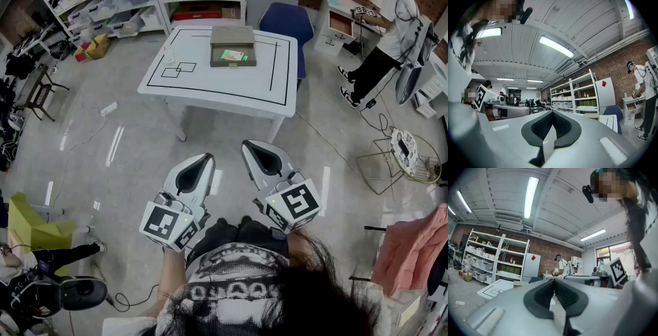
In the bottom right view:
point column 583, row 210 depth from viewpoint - 1.290 m
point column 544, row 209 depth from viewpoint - 1.487 m
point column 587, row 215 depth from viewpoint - 1.443 m
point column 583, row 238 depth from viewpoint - 2.211 m
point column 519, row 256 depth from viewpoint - 2.139 m
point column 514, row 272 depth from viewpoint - 1.643 m
